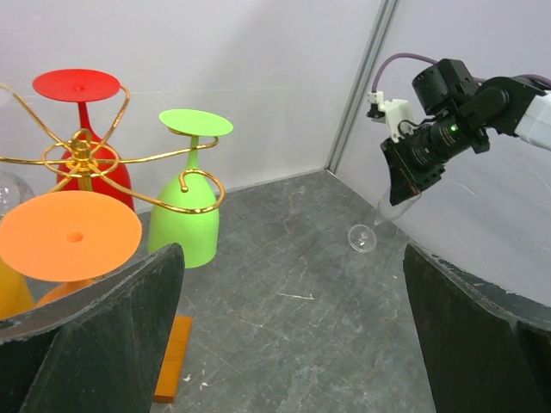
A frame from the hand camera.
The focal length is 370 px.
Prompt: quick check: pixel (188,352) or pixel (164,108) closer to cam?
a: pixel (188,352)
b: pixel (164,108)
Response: a

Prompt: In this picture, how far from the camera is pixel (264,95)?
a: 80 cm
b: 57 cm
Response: a

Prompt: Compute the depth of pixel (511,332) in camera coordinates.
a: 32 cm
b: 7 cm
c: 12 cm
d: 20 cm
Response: b

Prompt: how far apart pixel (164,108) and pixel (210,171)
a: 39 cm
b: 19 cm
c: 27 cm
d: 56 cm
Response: b

